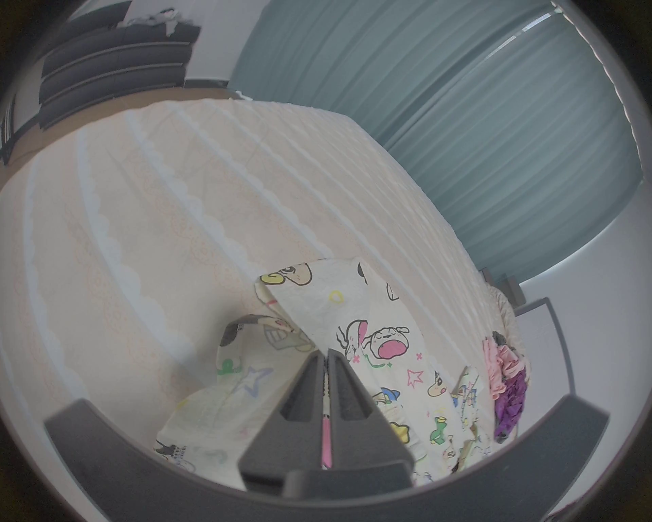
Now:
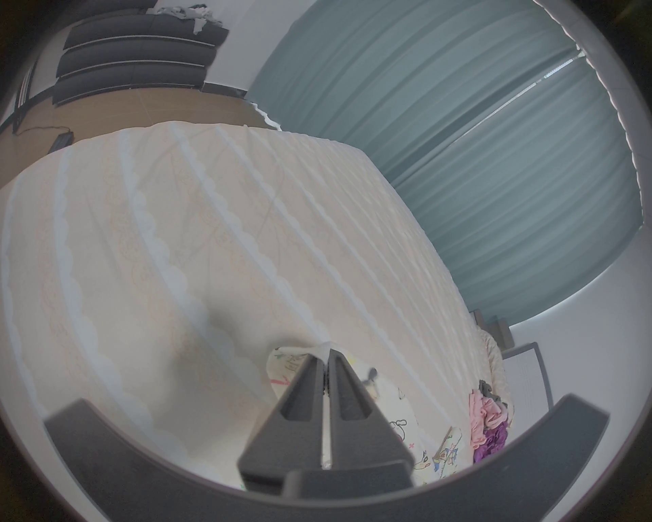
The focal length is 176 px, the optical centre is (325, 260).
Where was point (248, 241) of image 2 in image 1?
[238, 167]
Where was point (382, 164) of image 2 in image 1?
[373, 128]
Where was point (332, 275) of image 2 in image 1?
[317, 196]
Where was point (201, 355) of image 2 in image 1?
[194, 236]
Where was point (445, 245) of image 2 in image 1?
[446, 204]
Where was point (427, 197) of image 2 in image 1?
[421, 156]
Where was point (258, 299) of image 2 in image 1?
[246, 202]
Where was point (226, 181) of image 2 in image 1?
[217, 132]
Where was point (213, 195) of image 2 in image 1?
[207, 140]
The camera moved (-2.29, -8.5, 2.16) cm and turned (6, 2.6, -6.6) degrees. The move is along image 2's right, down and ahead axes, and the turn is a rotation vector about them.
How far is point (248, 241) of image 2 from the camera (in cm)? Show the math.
In image 1: (238, 167)
Lens distortion: too large to triangulate
Depth ≈ 16.8 cm
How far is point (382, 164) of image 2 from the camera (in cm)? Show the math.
In image 1: (373, 128)
Lens distortion: too large to triangulate
Depth ≈ 112.7 cm
